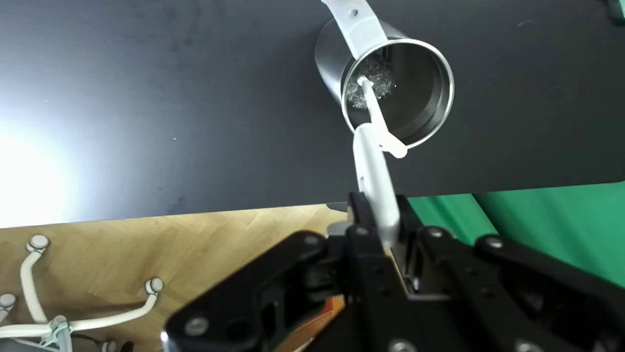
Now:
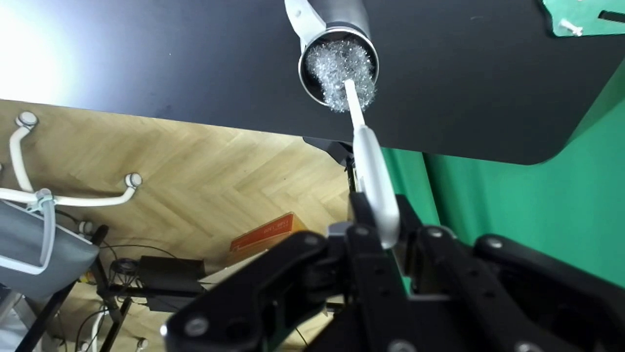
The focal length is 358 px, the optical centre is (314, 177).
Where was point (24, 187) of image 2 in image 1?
[37, 318]
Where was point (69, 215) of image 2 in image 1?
[90, 337]
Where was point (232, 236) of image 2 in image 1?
hidden
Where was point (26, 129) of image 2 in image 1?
[37, 253]
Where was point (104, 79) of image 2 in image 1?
[103, 183]
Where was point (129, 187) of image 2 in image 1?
[150, 294]
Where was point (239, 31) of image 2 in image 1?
[250, 95]
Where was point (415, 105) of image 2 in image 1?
[470, 138]
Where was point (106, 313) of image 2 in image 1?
out of view
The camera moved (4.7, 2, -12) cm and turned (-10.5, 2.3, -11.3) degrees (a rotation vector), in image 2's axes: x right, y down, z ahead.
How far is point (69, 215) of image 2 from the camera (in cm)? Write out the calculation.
Same point in image 1: (90, 337)
Lens distortion: small
Without the rotation = (90, 337) rotated by (10.5, -2.3, 11.3) degrees = (61, 221)
Disparity in x = 61 - 69 = -8 px, too small to triangulate
Depth ≈ 189.2 cm
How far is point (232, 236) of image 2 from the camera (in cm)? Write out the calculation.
Same point in image 1: hidden, so can't triangulate
Depth ≈ 198.2 cm
